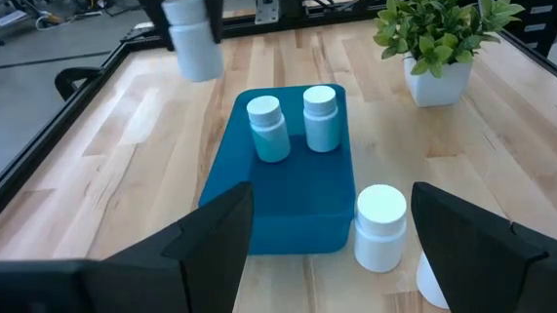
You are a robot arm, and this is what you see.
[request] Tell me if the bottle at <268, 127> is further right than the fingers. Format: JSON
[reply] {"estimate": false}
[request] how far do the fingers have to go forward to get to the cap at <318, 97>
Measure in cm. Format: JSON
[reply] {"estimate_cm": 24.2}
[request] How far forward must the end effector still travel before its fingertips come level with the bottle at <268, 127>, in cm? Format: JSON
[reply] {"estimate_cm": 23.0}
